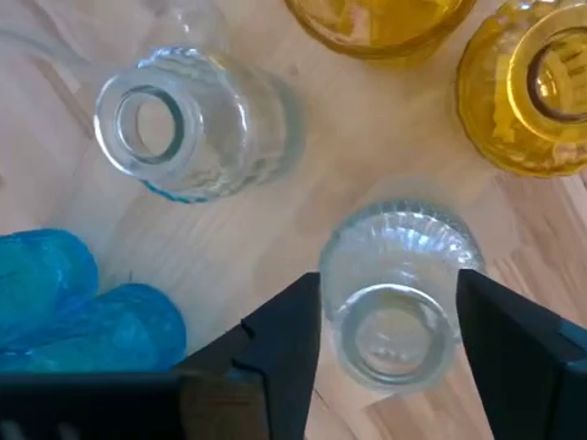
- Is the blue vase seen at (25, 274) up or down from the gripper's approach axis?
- down
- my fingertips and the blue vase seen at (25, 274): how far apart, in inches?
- 8.5 in
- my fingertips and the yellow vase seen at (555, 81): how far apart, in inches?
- 2.9 in
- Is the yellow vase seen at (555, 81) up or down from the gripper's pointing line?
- up
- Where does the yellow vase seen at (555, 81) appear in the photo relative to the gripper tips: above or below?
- above
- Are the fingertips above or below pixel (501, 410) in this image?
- above
